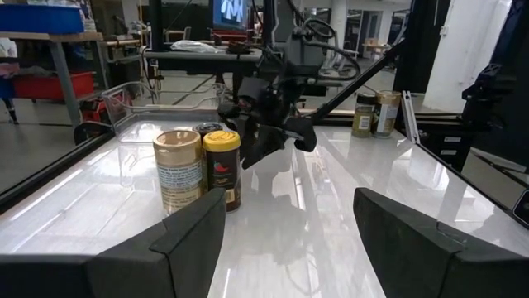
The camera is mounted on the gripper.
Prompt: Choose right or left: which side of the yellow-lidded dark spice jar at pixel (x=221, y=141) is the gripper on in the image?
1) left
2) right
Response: 2

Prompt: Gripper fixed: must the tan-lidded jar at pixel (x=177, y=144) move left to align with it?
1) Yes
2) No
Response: 2

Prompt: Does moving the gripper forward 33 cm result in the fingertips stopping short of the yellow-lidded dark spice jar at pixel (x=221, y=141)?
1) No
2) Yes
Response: 1

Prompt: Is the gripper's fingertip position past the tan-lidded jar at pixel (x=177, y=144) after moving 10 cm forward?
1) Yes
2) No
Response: 2

